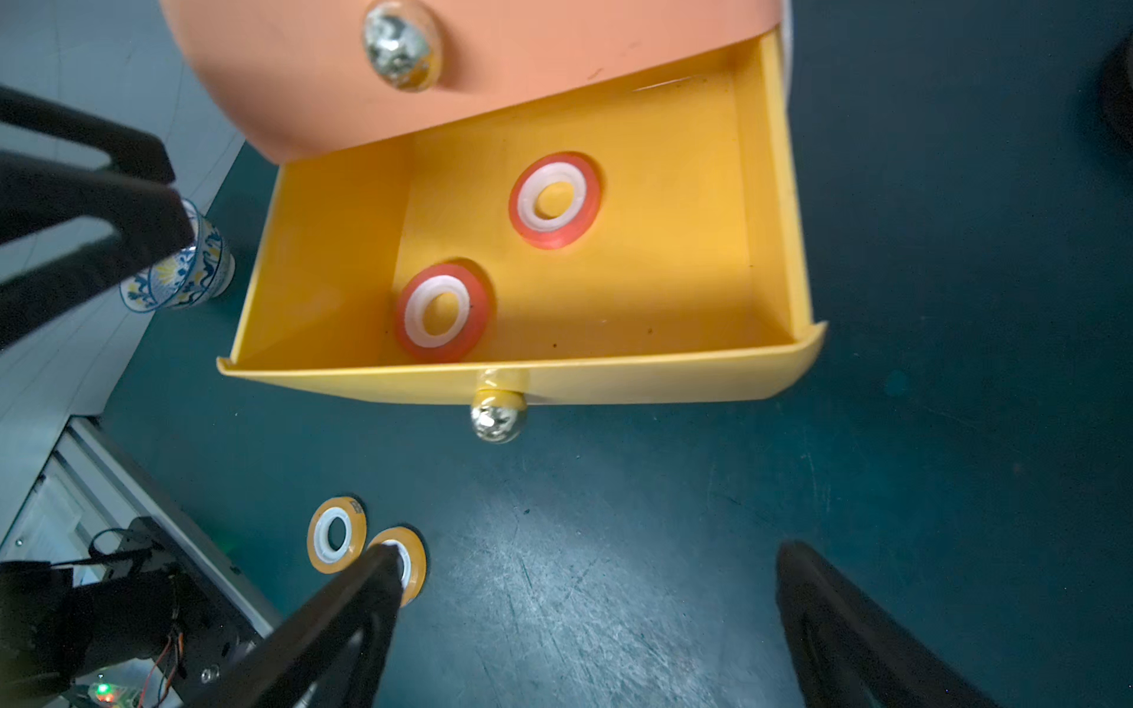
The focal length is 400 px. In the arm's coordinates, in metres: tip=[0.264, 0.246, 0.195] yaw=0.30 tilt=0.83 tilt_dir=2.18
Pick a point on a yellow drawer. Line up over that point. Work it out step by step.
Yellow drawer: at (667, 311)
Spot straight below the gripper: (667, 520)
Offset right in the image ≈ 0.015 m
Offset up in the image ≈ 0.096 m
Image right, in the arm's axes = (cos(yaw), sin(yaw)) = (cos(0.30), sin(0.30)) = (0.955, 0.296)
Image up, in the arm's axes = (-sin(yaw), cos(yaw)) = (-0.296, 0.955)
Move = offset right * image right + offset up * image up = 0.015 * (0.955, 0.296) + 0.096 * (-0.296, 0.955) = (-0.014, 0.096) m
New position = tip + move = (0.264, 0.246) + (-0.014, 0.096) = (0.250, 0.342) m
Length of the move = sqrt((-0.014)^2 + 0.096^2) = 0.097 m
Already lined up (within 0.02 m)? 0.097 >= 0.02, so no
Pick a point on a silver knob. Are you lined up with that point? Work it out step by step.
Silver knob: at (399, 25)
Spot straight below the gripper: (667, 520)
Offset right in the image ≈ -0.044 m
Offset up in the image ≈ 0.132 m
Image right, in the arm's axes = (cos(yaw), sin(yaw)) = (cos(0.30), sin(0.30)) = (0.955, 0.296)
Image up, in the arm's axes = (-sin(yaw), cos(yaw)) = (-0.296, 0.955)
Move = offset right * image right + offset up * image up = -0.044 * (0.955, 0.296) + 0.132 * (-0.296, 0.955) = (-0.081, 0.113) m
New position = tip + move = (0.264, 0.246) + (-0.081, 0.113) = (0.183, 0.359) m
Length of the move = sqrt((-0.081)^2 + 0.113^2) = 0.139 m
Lined up (within 0.02 m)? 0.139 >= 0.02, so no
